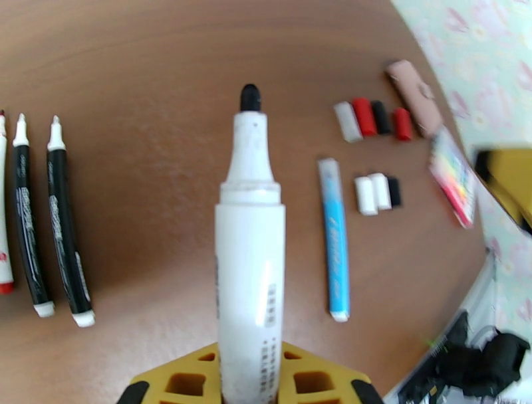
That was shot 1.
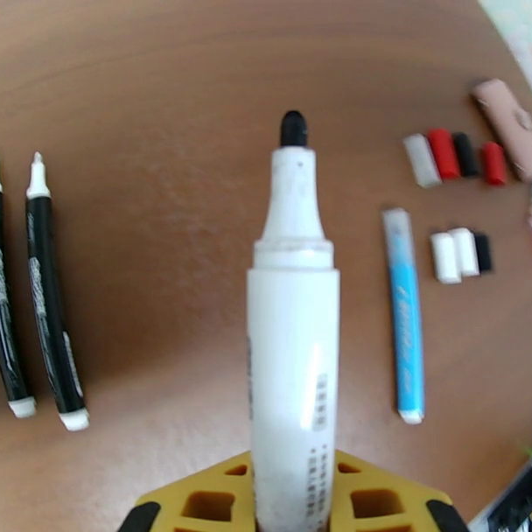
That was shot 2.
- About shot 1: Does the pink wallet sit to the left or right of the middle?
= right
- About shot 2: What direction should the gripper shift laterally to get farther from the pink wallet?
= left
